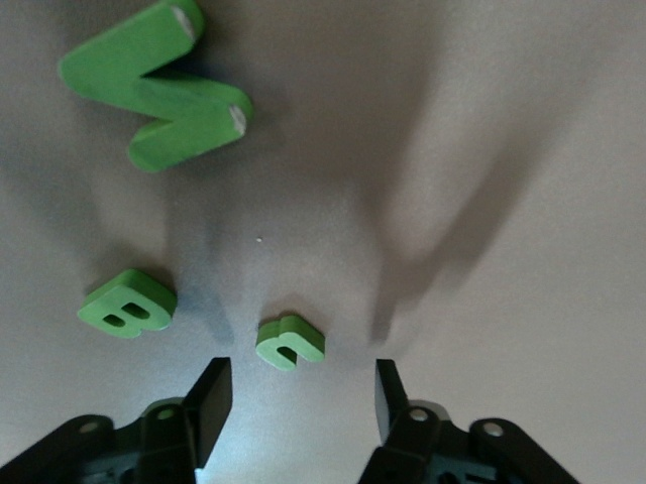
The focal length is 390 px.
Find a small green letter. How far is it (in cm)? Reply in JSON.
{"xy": [289, 342], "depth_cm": 14.8}
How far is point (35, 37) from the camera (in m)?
0.082
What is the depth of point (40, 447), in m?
0.099
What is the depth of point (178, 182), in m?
0.108
